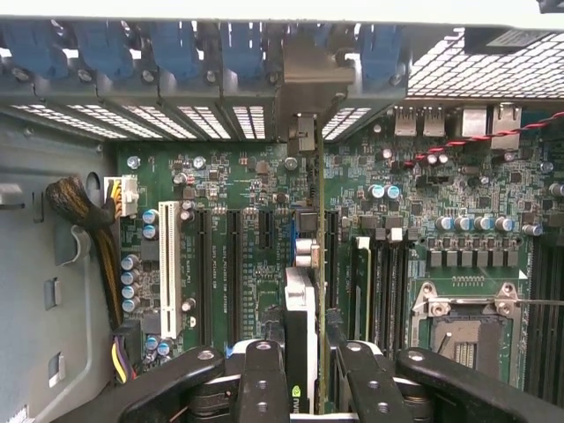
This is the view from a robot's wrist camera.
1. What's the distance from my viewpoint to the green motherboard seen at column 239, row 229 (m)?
about 0.219 m
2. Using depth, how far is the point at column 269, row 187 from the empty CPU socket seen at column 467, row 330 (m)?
about 0.166 m
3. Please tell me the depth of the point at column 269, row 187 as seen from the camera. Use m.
about 0.225 m
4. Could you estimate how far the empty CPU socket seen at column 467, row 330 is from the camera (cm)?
about 23.4 cm
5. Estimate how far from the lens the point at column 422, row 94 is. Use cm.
about 18.6 cm
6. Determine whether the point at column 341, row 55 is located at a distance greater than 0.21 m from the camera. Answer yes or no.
no
